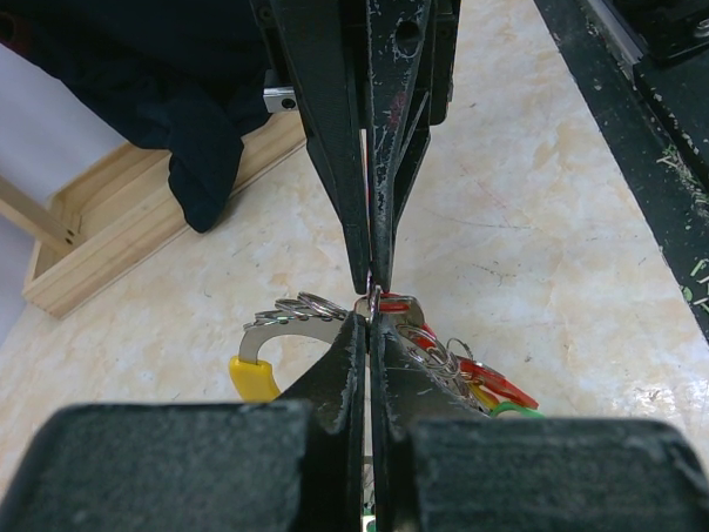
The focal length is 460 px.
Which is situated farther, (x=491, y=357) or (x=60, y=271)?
(x=60, y=271)

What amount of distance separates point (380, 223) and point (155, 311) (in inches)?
15.07

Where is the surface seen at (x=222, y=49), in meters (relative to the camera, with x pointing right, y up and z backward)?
(-0.136, 0.222, -0.473)

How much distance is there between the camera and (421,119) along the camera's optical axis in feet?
0.603

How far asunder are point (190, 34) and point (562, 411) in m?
0.464

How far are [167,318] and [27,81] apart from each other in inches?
21.26

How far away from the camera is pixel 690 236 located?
27.1cm

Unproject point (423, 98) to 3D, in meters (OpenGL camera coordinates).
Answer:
(0.026, 0.062, -0.170)

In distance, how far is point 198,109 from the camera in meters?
0.481

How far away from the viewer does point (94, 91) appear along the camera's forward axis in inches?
21.03

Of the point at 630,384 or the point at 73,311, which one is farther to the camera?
the point at 73,311

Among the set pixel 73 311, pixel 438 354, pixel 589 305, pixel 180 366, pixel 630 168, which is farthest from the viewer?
pixel 73 311

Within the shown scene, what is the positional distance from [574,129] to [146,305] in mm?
433

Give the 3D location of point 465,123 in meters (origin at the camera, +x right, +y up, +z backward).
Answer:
(0.101, 0.129, -0.413)

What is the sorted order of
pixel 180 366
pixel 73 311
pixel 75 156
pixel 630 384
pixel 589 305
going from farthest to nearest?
pixel 75 156, pixel 73 311, pixel 180 366, pixel 589 305, pixel 630 384

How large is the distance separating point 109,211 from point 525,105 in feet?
1.870

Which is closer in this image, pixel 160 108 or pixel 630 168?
pixel 630 168

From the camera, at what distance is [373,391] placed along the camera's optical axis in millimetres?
92

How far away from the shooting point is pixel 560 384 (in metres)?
0.240

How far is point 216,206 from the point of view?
48.6 centimetres

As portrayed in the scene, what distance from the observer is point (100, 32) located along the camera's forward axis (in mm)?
464

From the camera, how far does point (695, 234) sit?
10.65 inches

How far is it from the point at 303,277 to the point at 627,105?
0.977ft
